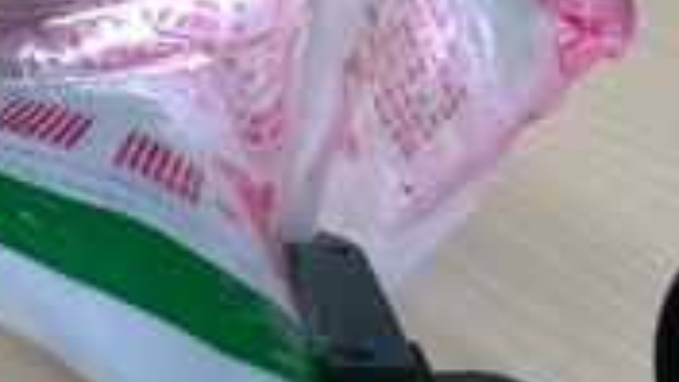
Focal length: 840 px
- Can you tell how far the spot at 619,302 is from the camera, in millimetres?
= 282
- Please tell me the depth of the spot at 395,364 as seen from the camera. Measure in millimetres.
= 83
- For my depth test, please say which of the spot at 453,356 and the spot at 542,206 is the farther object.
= spot at 542,206
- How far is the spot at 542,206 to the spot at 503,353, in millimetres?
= 69
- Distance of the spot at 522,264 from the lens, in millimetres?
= 293
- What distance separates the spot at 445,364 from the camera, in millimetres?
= 261
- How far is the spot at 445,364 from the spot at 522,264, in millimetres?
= 51
